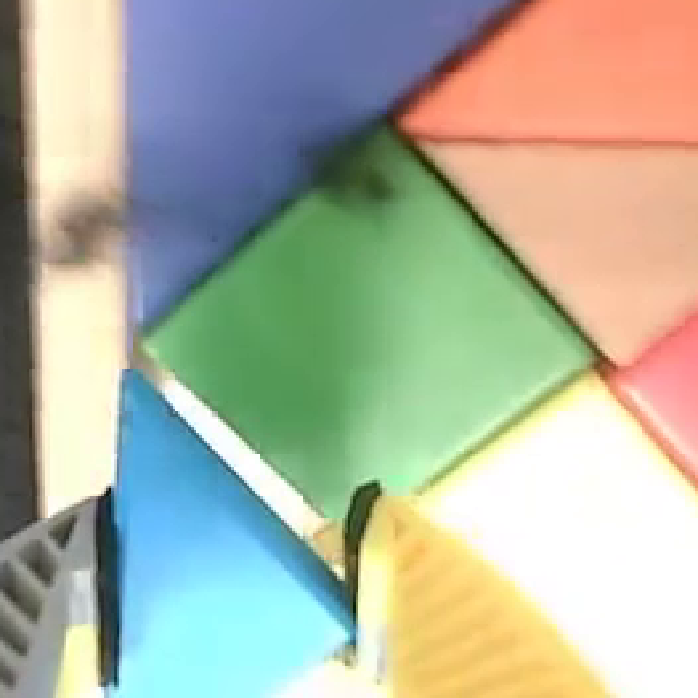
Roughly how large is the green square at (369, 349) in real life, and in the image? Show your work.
Actual size ~ 3.5 cm
Opposite edges: (259, 452), (494, 234)
Size in pixels = sqrt((494 - 259)**2 + (452 - 234)**2) = 321 px
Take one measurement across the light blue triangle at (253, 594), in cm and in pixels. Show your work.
Actual size ~ 2.4 cm
Opposite edges: (99, 594), (343, 594)
Size in pixels = 343 - 99 = 244 px
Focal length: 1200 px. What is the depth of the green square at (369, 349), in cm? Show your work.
Distance = focal length * actual size / size in pixels = 1200 * 3.5 / 321 = 13.1 cm
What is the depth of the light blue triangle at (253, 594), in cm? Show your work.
Distance = focal length * actual size / size in pixels = 1200 * 2.4 / 244 = 11.8 cm
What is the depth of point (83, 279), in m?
0.132
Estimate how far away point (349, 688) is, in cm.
15.0
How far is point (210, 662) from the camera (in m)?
0.118
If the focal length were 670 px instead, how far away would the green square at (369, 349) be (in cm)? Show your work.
Distance = focal length * actual size / size in pixels = 670 * 3.5 / 321 = 7.3 cm
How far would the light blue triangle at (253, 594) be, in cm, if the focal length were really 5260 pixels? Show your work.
Distance = focal length * actual size / size in pixels = 5260 * 2.4 / 244 = 51.7 cm
